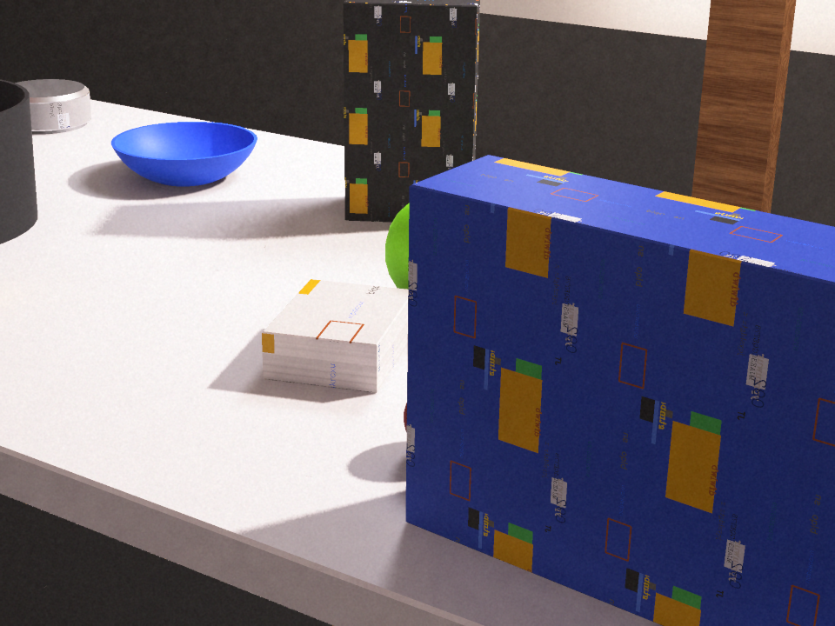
### I want to know how far the can @ column 57, row 105 is from the camera.
1.238 m.

### From this vantage point, how far off is the bowl @ column 184, row 147?
1.163 m.

### The box @ column 406, row 98 is how far from the camera?
0.985 m.

